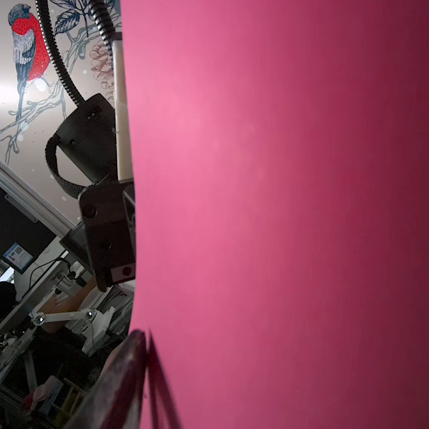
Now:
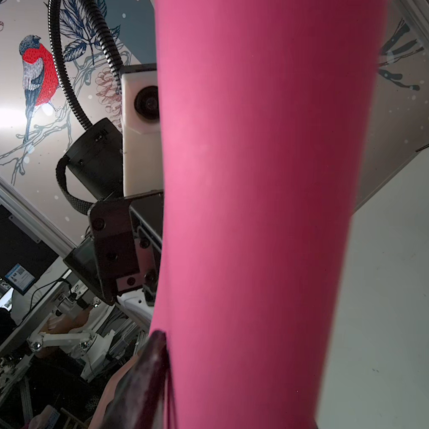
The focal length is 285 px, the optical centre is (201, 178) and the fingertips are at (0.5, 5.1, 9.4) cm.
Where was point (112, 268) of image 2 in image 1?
[106, 257]
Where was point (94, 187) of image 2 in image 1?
[88, 169]
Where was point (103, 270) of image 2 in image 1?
[96, 260]
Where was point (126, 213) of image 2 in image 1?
[120, 200]
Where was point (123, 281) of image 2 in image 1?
[118, 271]
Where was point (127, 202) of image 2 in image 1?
[120, 187]
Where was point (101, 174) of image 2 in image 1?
[94, 154]
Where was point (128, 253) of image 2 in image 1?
[123, 242]
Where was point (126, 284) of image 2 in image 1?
[121, 274]
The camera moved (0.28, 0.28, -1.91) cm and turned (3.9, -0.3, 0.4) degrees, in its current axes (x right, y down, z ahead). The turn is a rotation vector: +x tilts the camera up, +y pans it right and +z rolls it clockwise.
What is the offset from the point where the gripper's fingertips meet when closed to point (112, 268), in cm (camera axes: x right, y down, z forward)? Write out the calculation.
Same point in image 1: (106, 257)
Lens distortion: small, but non-square pixels can throw off triangulation
Depth ≈ 19.4 cm
Right of the camera ≈ -6.0 cm
Down from the camera ≈ 5.7 cm
From the fingertips = (right, down, depth) - fingertips = (-6.0, 5.7, 19.4) - (0.5, 5.1, 9.4) = (-6.5, 0.6, 10.0) cm
Between the fingers? no
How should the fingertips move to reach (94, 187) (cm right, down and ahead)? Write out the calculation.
Same point in image 1: (88, 169)
Lens distortion: small
Without the rotation = (88, 169) rotated by (-3.9, 0.3, -0.4) degrees = (90, 189)
Parallax in x = 90 - 94 = -4 px, too small to triangulate
Depth ≈ 26.5 cm
Right of the camera = (x - centre x) * depth / focal length = (94 - 201) * 26.5 / 285 = -9.9 cm
Down from the camera = (y - centre y) * depth / focal length = (187 - 178) * 26.5 / 285 = 0.8 cm
From the fingertips = (right, down, depth) - fingertips = (-9.9, 0.8, 26.5) - (0.5, 5.1, 9.4) = (-10.4, -4.3, 17.1) cm
Between the fingers? no
